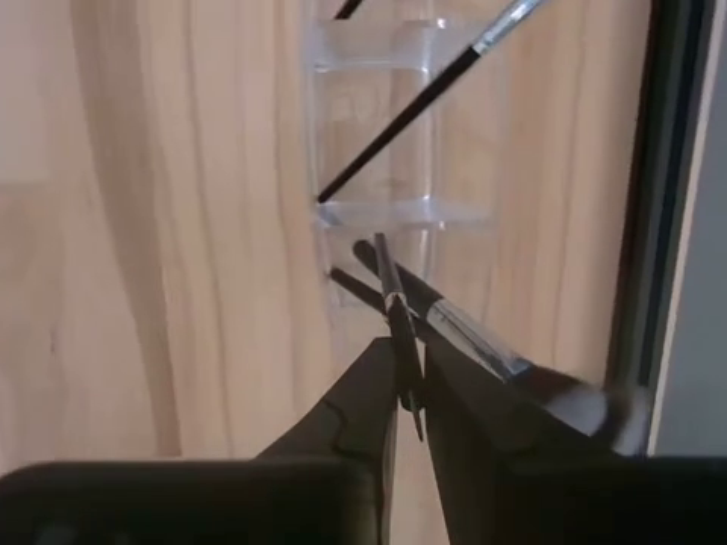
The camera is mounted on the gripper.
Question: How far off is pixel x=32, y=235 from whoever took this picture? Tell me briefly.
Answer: Close to 24.3 centimeters.

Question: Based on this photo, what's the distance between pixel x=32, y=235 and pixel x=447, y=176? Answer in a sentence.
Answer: It comes to 21.3 centimeters.

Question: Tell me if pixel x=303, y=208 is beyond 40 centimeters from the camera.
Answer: nope

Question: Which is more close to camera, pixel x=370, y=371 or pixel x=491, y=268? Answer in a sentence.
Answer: I'd say pixel x=370, y=371.

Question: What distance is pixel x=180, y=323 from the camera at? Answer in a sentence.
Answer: That's 26.4 centimeters.

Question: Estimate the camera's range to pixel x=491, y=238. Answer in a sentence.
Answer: The camera is 27.4 centimeters from pixel x=491, y=238.

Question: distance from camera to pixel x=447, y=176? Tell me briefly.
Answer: Estimated at 26.2 centimeters.

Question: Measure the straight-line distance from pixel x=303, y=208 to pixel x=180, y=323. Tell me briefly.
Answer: Around 9.1 centimeters, point to point.

